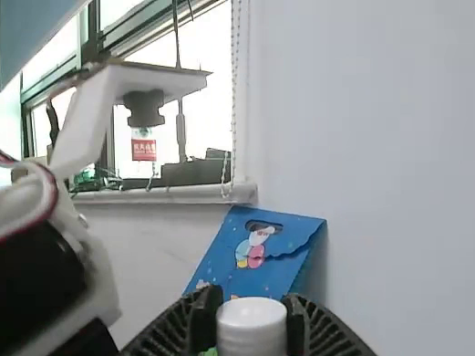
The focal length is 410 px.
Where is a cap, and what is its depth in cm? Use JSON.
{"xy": [252, 323], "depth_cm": 11.2}
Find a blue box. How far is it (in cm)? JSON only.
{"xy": [261, 256], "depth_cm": 56.3}
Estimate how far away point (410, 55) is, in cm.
46.6
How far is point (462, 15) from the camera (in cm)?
42.7
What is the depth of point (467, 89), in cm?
42.4
